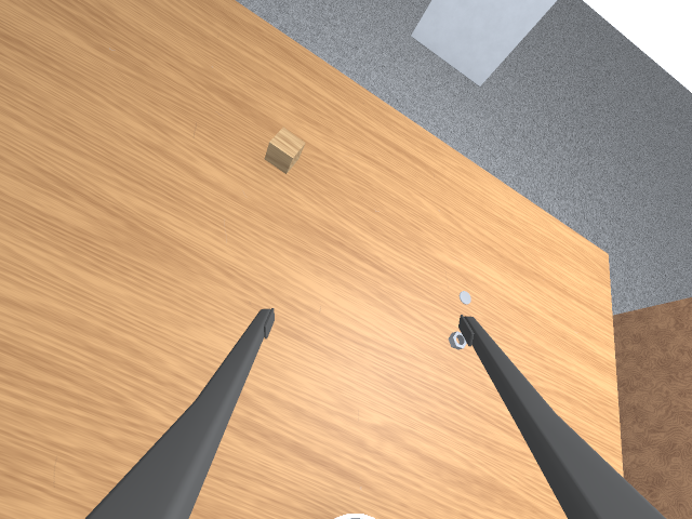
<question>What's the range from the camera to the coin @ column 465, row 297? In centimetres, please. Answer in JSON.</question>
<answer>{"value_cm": 47.1}</answer>
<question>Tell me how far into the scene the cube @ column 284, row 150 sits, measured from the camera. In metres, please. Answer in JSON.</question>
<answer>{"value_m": 0.406}</answer>
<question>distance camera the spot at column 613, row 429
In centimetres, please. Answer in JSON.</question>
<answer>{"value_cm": 48.9}</answer>
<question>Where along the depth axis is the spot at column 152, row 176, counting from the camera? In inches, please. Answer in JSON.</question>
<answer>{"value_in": 14.4}</answer>
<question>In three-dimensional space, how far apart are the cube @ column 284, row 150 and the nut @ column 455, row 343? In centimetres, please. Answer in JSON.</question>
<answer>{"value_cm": 31.5}</answer>
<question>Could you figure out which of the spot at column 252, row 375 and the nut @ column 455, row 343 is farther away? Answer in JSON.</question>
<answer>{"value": "nut @ column 455, row 343"}</answer>
